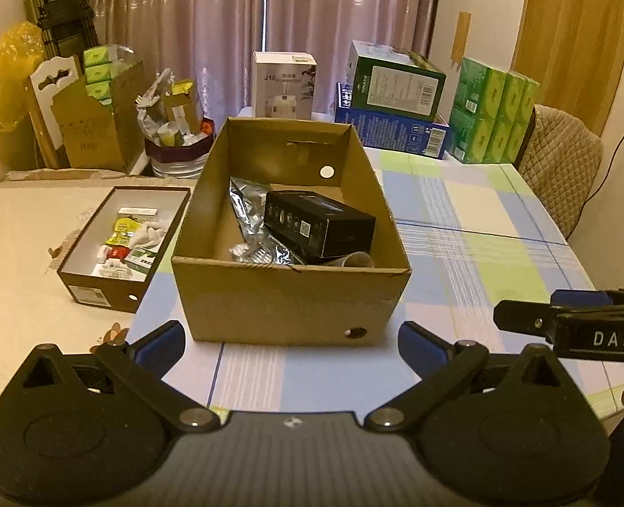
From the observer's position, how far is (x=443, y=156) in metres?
0.765

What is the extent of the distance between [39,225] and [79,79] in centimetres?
68.8

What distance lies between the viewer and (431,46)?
4.267ft

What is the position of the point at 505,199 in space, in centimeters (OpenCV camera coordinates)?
(45.7, -12.3, 66.1)

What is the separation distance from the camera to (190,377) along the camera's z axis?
1.020ft

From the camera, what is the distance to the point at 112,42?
1308 millimetres

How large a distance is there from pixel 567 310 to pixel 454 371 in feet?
0.351

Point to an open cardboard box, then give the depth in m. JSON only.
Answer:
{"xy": [288, 304], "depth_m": 0.301}

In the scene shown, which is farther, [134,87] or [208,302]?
[134,87]

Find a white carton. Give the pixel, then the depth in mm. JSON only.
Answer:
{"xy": [283, 84], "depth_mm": 647}

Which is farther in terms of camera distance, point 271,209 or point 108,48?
point 108,48

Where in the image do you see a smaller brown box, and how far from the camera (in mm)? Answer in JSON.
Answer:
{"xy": [100, 291], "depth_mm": 602}

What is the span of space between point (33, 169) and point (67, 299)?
97.2 cm

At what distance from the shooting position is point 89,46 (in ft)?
4.109

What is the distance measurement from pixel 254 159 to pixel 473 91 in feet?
1.792

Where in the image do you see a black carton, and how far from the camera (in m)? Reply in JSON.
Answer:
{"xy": [320, 224], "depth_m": 0.343}

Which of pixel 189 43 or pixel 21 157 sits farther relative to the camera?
pixel 189 43

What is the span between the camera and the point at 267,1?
1218 mm

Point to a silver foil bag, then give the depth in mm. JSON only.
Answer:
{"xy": [246, 202], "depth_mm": 475}

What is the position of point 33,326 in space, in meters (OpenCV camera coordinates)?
(-0.682, 0.188, 0.568)

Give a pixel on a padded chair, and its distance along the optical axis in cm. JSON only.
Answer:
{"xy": [562, 178], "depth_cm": 86.5}

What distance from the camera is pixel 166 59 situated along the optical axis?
141.5cm

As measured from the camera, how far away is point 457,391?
0.073m
